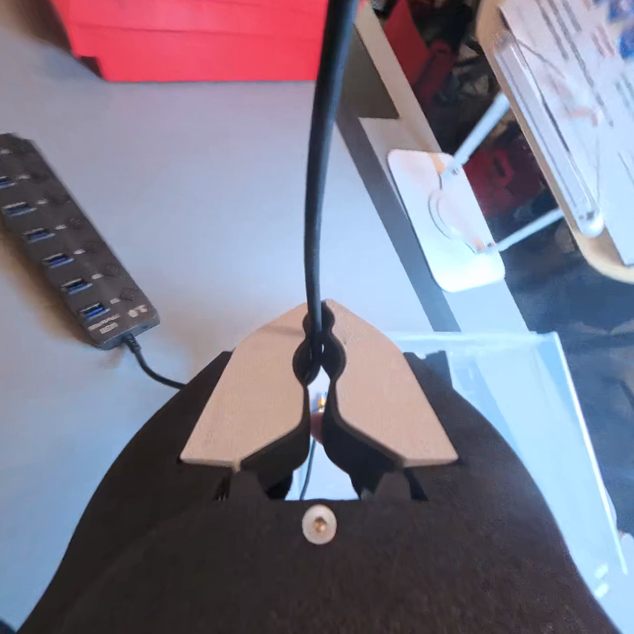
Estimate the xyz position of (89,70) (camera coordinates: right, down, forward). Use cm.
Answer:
(-21.4, -23.3, 27.9)

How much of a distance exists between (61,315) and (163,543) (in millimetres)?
239

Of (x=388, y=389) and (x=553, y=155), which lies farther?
(x=553, y=155)

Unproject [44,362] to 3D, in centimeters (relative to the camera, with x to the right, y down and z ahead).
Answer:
(-19.3, 3.3, 20.4)

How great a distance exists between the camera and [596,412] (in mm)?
1681

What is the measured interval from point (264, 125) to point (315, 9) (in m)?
0.12

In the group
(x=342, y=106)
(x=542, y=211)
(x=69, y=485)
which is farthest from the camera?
(x=542, y=211)

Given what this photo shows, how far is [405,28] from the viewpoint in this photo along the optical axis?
159.4cm

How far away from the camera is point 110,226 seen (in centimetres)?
24.7

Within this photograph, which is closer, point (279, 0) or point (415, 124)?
point (279, 0)

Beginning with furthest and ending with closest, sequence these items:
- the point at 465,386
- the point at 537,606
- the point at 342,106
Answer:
the point at 342,106
the point at 465,386
the point at 537,606

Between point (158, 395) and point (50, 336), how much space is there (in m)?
0.09

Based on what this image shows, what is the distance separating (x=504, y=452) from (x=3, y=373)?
0.935ft

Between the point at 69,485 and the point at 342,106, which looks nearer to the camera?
the point at 69,485

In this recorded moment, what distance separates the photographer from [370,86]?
45.4 cm

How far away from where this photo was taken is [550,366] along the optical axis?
0.956 ft

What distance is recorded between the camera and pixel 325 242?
334 millimetres

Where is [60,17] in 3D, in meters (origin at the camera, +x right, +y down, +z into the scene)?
(-0.200, -0.234, 0.232)

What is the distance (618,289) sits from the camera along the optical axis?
151.2cm

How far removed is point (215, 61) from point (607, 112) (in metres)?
0.38

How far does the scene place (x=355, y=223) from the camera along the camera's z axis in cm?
36.2

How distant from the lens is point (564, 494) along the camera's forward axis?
27.8 cm
